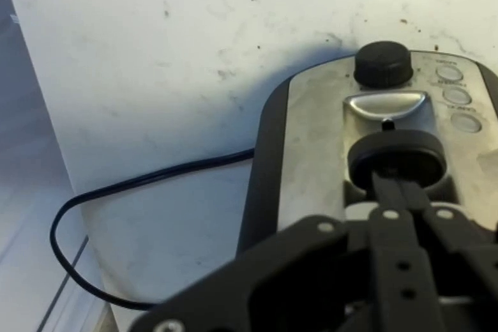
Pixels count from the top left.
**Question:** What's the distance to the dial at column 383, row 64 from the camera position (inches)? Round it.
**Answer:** 8

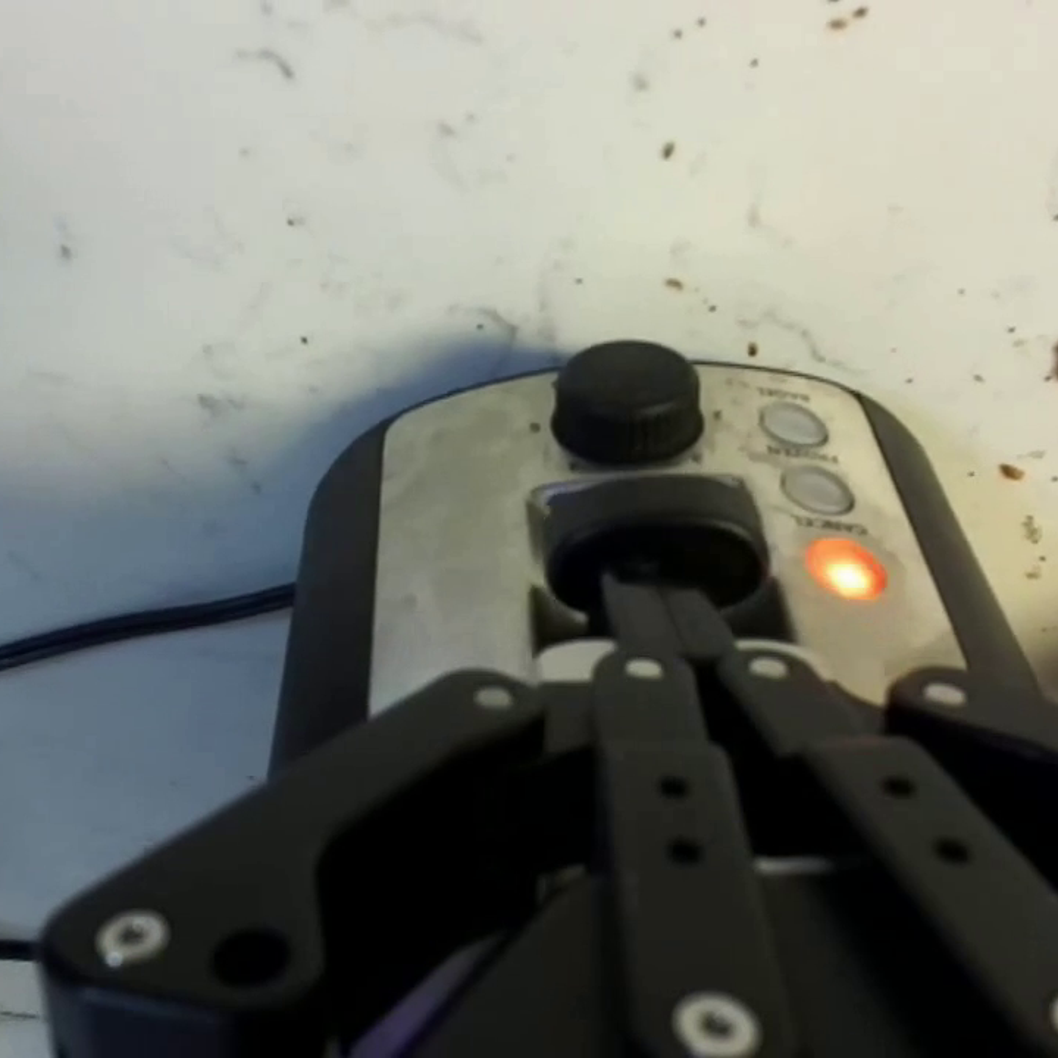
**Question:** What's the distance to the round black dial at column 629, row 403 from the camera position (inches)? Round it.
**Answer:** 8

